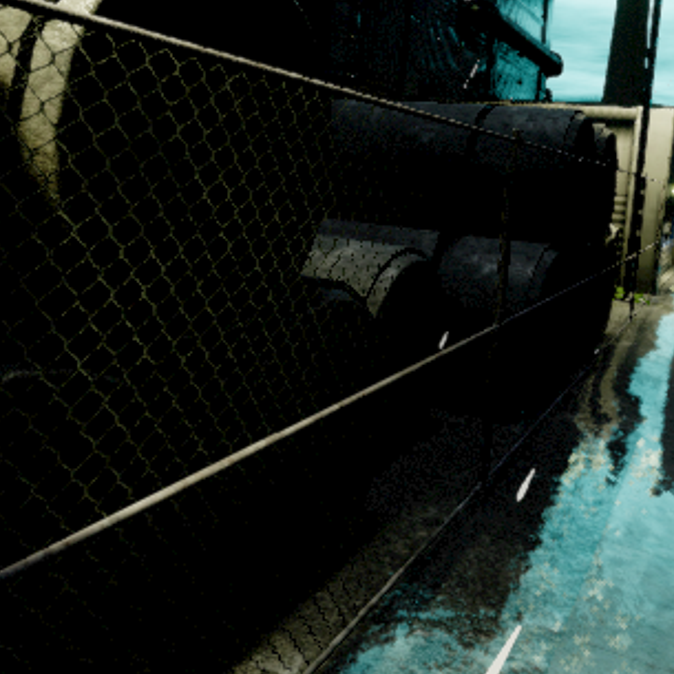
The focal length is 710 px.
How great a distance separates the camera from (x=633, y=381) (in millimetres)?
10189

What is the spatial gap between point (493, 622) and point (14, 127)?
397cm

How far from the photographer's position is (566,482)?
6.57 meters

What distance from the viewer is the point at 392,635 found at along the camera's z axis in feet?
14.7

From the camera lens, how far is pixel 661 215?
1776 centimetres

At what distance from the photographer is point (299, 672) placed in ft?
13.6

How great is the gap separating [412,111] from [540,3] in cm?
3416

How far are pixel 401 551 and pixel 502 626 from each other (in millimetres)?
973

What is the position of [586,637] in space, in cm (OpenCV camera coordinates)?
(145, 166, 421)

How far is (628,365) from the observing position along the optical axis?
10.8 metres

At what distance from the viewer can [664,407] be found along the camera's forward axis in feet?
27.4

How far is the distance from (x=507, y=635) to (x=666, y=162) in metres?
16.4

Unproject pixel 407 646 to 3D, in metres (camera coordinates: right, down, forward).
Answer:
(0.45, 1.72, 4.37)

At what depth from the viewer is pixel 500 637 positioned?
14.7ft

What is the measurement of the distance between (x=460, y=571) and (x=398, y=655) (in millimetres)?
983

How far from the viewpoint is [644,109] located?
15826mm

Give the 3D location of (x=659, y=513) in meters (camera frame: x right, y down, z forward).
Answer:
(2.61, 1.38, 5.70)
